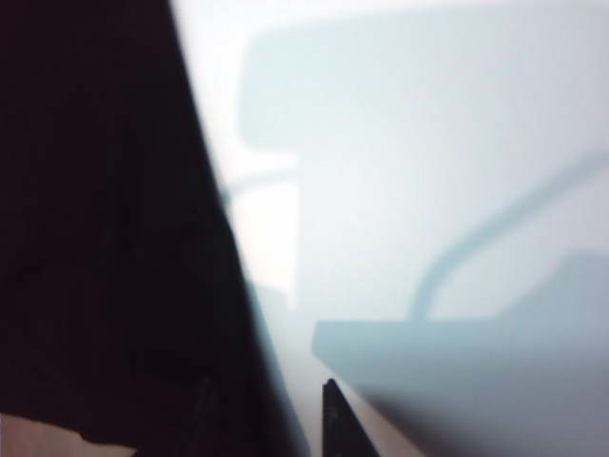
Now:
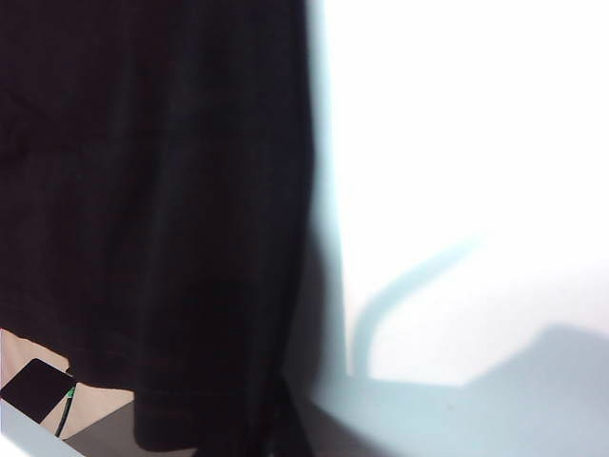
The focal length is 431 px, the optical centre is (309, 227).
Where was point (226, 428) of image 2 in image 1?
on the gripper
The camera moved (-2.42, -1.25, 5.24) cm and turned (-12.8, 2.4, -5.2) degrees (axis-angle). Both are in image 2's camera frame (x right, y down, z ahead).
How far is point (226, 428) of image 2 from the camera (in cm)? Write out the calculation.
Same point in image 1: it moves with the camera, so can't triangulate
Depth ≈ 8.1 cm
